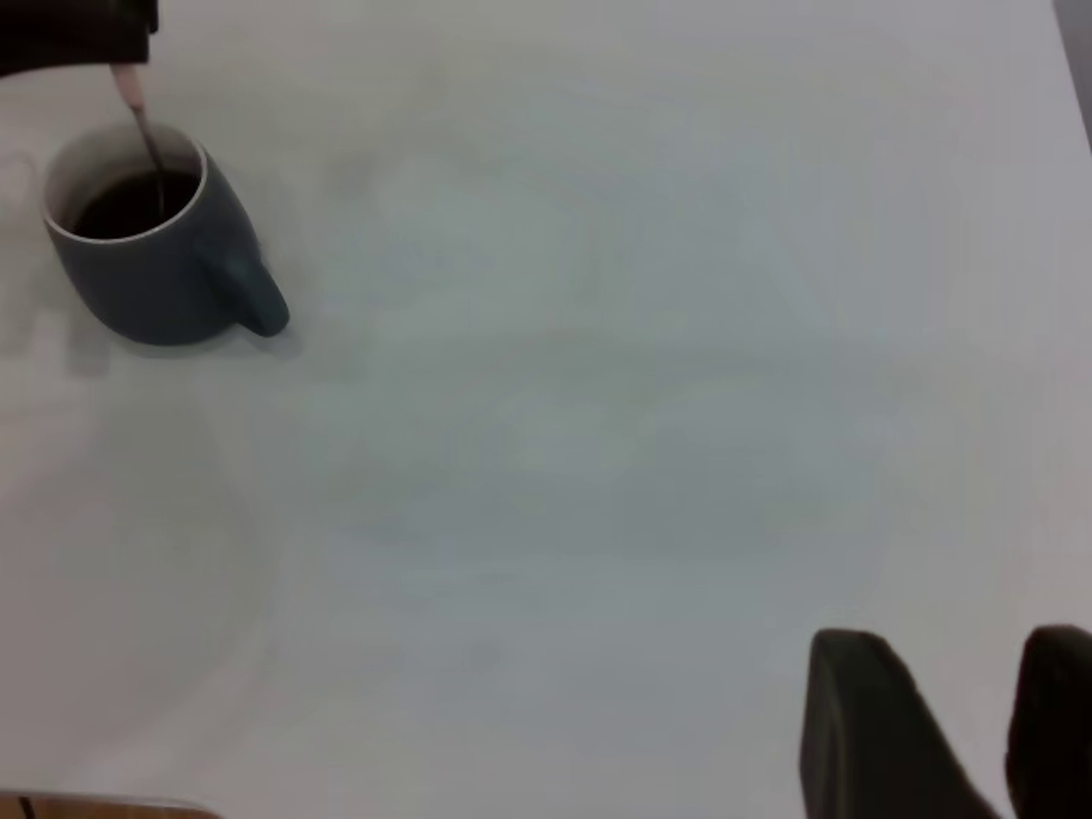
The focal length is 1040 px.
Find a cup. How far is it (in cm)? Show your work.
Position in the image: (183, 280)
Opposite edges: (74, 282), (240, 207)
Apparent span = √((240 - 74)² + (282 - 207)²) = 182 px
Real span ≈ 9.0 cm
Depth = focal length × real span / apparent span = 1040 × 9.0 / 182 = 51.4 cm
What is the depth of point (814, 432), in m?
0.542
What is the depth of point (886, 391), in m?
0.554
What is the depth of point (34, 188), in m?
0.615
